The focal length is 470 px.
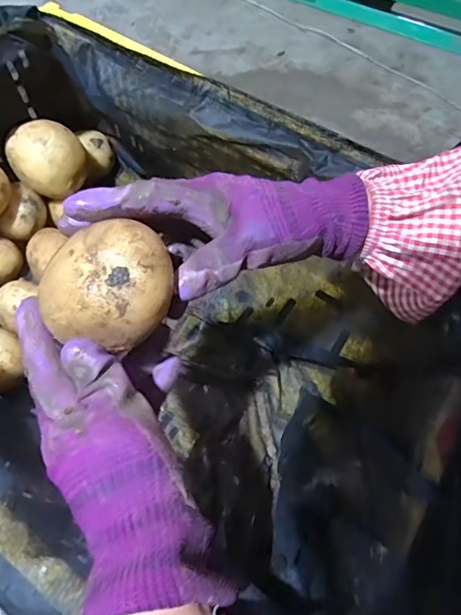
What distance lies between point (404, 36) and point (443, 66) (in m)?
0.184

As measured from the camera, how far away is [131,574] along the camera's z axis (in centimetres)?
23.3

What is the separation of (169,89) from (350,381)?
0.351m

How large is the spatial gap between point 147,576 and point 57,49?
1.723 ft

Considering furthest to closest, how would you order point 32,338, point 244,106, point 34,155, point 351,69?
point 351,69 > point 34,155 > point 244,106 > point 32,338

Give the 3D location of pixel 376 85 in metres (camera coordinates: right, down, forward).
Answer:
(0.392, -0.598, 1.166)

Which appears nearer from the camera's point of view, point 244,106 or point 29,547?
point 29,547

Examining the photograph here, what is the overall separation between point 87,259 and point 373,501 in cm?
21.9

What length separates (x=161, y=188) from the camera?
27.3 cm

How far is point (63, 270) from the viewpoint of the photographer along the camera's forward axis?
256 millimetres

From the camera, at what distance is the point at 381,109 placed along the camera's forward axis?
1104 millimetres

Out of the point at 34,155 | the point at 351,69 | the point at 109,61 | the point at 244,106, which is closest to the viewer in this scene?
the point at 244,106

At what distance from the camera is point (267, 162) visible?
17.73 inches

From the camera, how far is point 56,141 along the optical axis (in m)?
0.550

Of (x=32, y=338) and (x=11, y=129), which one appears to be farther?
(x=11, y=129)

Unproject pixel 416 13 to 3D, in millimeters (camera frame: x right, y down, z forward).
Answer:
(565, -894, 1280)

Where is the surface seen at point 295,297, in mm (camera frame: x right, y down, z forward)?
(85, -17, 601)

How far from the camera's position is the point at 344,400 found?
1.557 feet

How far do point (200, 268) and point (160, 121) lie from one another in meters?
0.256

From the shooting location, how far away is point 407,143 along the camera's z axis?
1.009 m

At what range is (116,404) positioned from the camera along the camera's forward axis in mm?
259

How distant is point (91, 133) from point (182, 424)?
41.0 centimetres

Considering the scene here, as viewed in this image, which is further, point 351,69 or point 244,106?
point 351,69
